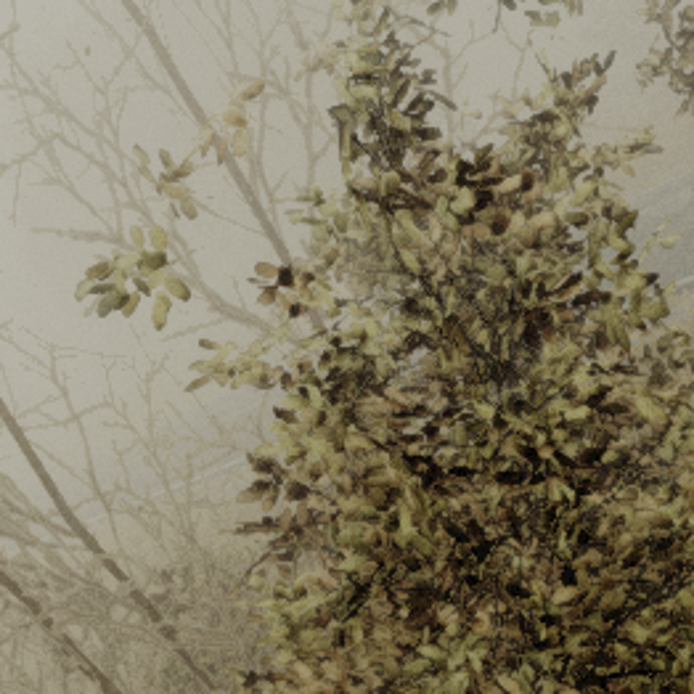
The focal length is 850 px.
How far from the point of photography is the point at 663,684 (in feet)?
14.6

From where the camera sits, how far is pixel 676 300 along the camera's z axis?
48.2 feet

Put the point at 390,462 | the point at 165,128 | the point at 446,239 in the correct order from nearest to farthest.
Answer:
1. the point at 390,462
2. the point at 446,239
3. the point at 165,128

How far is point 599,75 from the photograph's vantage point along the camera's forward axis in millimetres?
5659

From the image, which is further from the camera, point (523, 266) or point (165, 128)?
point (165, 128)

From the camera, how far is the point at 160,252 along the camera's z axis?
2.82 metres

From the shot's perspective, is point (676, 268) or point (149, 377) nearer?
point (149, 377)

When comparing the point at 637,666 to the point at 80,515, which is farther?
the point at 80,515

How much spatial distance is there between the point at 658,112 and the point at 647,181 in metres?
7.06

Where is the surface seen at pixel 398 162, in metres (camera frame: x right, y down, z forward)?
(0.18, -0.78, 3.84)

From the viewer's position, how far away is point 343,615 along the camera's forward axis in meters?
3.76

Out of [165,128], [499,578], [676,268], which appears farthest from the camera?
[165,128]

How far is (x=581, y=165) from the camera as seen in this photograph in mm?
5125

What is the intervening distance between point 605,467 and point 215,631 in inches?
140

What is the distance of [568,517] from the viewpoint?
3412 mm

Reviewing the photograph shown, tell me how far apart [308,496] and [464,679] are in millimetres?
2318

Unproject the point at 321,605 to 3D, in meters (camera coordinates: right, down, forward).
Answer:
(-0.16, 1.37, 4.39)

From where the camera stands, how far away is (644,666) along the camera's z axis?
178 inches

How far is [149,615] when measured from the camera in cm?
655

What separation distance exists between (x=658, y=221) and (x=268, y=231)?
1138 cm

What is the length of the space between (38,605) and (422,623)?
8.27 ft
